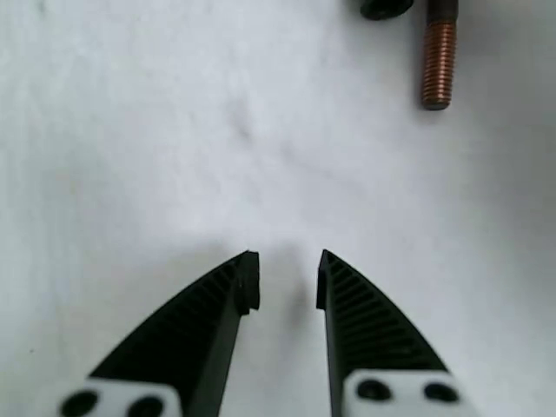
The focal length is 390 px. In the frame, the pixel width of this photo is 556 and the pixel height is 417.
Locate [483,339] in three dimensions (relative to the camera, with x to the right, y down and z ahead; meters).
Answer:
(0.065, 0.041, 0.123)

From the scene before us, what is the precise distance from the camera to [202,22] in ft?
0.499

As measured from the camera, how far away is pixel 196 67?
0.494 ft

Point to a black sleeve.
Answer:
(387, 9)

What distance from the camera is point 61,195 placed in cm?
15.6

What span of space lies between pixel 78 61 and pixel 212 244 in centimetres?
9.5

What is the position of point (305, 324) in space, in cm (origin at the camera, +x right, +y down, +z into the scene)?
(0.9, 3.9, 13.3)

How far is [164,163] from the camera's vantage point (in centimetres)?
14.9

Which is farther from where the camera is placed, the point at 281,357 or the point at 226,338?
the point at 281,357

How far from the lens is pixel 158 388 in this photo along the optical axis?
71 mm

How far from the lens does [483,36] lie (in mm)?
132

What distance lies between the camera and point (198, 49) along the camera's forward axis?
15.1 centimetres

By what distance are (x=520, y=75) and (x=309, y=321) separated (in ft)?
0.351

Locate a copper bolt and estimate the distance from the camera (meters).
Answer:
[437, 64], 0.129 meters

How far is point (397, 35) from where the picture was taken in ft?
0.452

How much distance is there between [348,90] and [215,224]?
68 mm

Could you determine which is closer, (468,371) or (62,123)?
(468,371)

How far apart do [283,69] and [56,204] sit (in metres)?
0.103
